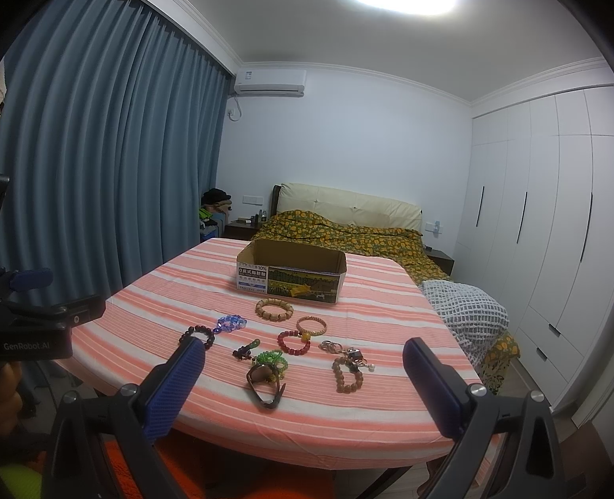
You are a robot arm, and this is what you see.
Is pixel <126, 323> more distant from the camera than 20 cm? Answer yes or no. Yes.
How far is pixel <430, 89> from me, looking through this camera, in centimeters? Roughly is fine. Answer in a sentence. Seen from the camera, pixel <430, 89> lies at a depth of 231 cm.
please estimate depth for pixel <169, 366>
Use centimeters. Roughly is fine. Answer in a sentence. The estimated depth of pixel <169, 366> from the camera is 8 cm.
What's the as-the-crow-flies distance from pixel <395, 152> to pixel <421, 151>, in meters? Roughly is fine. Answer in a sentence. In the real scene, pixel <395, 152> and pixel <421, 151> are separated by 0.34 m, point to point.
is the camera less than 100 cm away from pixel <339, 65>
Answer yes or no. No.
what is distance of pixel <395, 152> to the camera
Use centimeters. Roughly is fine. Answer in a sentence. In this image, the depth of pixel <395, 152> is roughly 259 cm.
